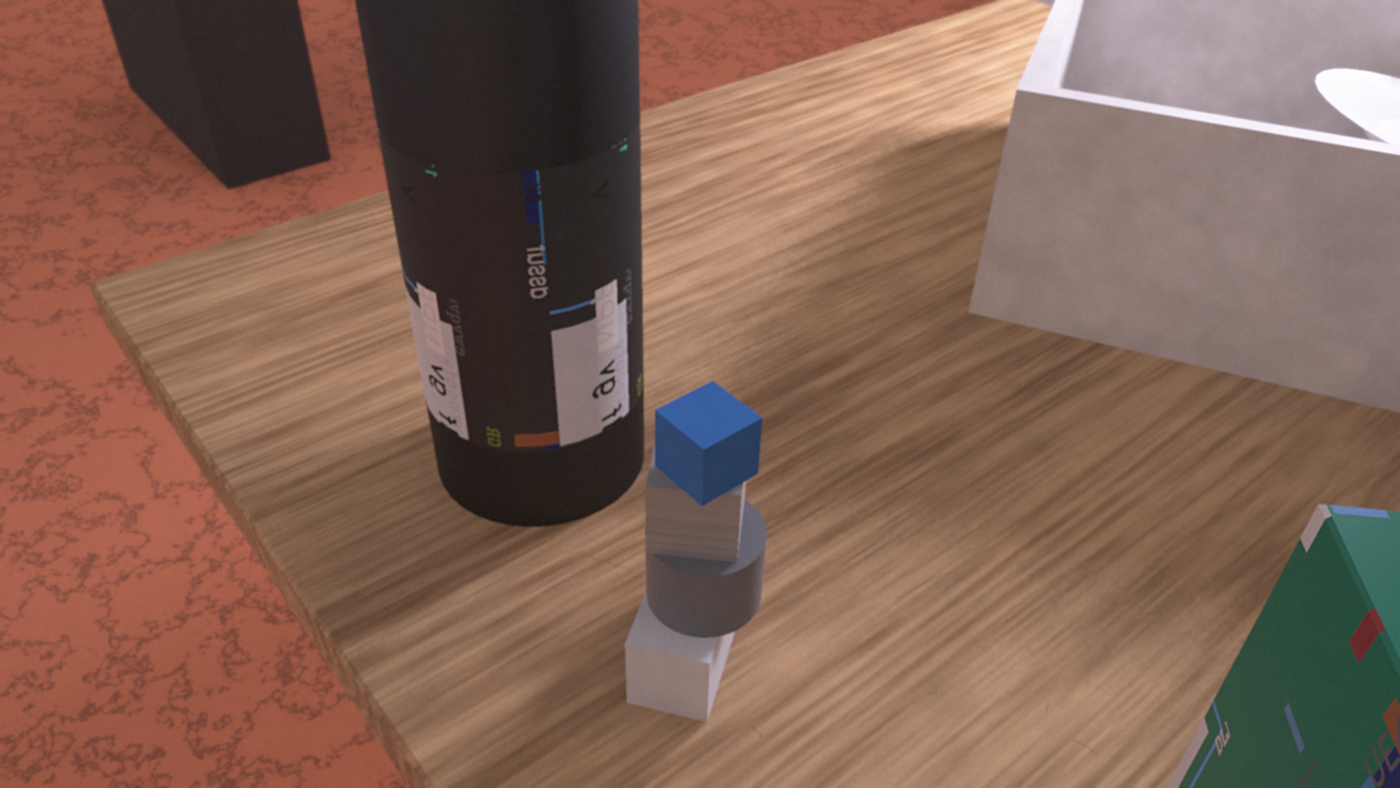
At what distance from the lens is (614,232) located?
1.195 feet

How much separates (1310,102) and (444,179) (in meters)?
0.57

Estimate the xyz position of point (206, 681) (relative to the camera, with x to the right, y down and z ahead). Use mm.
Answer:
(-544, 317, 1183)

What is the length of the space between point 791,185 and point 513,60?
365 millimetres

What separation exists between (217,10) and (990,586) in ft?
6.23

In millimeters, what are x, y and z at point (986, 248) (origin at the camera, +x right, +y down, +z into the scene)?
(141, -71, 528)

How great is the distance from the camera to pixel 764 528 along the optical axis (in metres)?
0.34

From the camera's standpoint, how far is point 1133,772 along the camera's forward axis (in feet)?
1.14

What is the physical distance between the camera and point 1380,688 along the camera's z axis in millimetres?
167

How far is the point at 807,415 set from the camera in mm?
485

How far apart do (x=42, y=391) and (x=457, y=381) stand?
1467 mm

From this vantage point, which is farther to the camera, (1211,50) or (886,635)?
(1211,50)

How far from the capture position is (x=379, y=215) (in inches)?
24.26

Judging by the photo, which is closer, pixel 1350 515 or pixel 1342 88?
pixel 1350 515

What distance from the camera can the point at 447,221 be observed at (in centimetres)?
34.4

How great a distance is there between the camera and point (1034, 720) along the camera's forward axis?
1.188ft

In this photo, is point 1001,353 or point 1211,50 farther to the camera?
point 1211,50
